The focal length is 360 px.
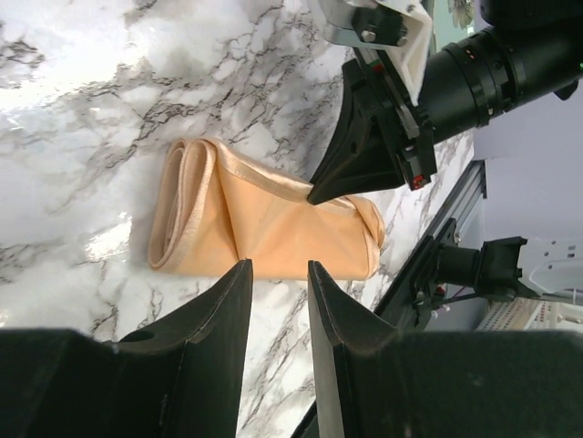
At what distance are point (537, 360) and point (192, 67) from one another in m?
0.24

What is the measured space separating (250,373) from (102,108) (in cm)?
22.1

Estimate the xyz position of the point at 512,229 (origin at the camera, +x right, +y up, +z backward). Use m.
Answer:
(0.494, -0.014, -0.801)

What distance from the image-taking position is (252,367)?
11.48 inches

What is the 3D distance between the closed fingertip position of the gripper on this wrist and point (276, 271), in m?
0.13

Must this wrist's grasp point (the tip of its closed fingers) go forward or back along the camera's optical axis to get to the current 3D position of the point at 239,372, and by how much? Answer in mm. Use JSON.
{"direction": "back", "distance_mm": 41}

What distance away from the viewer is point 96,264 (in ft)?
0.63

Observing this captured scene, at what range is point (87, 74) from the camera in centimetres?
18.0

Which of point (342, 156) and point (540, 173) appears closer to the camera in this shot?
point (342, 156)

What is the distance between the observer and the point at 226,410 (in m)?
0.09

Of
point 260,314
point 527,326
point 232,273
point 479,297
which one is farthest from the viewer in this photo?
point 527,326

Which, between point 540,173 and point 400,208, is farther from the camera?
point 540,173

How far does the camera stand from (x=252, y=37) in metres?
0.26

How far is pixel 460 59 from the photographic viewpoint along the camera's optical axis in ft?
0.72

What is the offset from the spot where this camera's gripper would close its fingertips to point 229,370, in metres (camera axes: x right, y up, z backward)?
(-0.010, -0.019, 0.058)

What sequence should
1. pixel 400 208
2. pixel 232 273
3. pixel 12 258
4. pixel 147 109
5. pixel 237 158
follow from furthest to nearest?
pixel 400 208 > pixel 237 158 > pixel 147 109 > pixel 12 258 > pixel 232 273

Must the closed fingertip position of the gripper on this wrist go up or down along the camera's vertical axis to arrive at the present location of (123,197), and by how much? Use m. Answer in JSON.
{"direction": "up", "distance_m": 0.033}

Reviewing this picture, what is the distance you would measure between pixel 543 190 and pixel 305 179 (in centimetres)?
64.1

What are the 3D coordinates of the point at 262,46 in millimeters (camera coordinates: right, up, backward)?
(-24, 133, -268)

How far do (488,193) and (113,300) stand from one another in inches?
31.87

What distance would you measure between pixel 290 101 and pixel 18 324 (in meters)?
0.23

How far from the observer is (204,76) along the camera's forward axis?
232mm

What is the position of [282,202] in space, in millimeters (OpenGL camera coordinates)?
(-9, 17, -280)

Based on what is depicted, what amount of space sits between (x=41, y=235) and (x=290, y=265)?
172mm

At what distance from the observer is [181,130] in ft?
0.73

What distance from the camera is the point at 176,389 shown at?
0.177ft

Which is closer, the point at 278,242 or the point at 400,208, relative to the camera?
the point at 278,242
